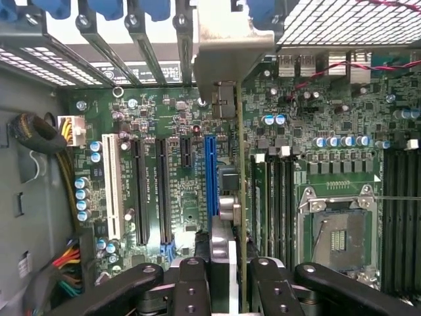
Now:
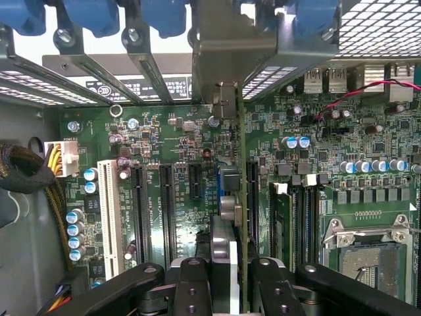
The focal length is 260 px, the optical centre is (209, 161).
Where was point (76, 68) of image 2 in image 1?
[89, 49]
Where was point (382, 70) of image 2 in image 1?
[344, 56]
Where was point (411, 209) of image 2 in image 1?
[375, 180]
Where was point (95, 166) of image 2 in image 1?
[100, 140]
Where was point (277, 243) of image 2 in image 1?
[256, 207]
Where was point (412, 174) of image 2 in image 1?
[376, 149]
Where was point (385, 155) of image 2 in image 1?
[352, 132]
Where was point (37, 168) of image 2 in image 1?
[53, 135]
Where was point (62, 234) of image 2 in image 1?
[70, 198]
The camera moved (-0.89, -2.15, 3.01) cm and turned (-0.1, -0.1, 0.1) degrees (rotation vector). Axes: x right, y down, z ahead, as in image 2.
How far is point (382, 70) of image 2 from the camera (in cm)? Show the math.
In image 1: (344, 56)
Lens distortion: small
Without the rotation = (344, 56) rotated by (0.1, 0.1, -0.1) degrees = (344, 55)
Disparity in x = 344 − 382 = -38 px
Pixels from centre = 344 − 209 = 135 px
Depth = (focal length × move right − pixels from centre × move ahead) ÷ disparity = (260 × (-0.89) − 135 × 3.01) ÷ (-38) = (-231.4 − 406.35) ÷ (-38) = -637.75 ÷ (-38) = 16.8 cm
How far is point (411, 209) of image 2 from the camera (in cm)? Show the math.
In image 1: (375, 180)
Lens distortion: small
Without the rotation = (375, 180) rotated by (0.1, 0.1, -0.1) degrees = (376, 179)
Disparity in x = 376 − 411 = -35 px
Pixels from centre = 376 − 209 = 167 px
Depth = (focal length × move right − pixels from centre × move ahead) ÷ disparity = (260 × (-0.89) − 167 × 3.01) ÷ (-35) = (-231.4 − 502.67) ÷ (-35) = -734.07 ÷ (-35) = 21.0 cm
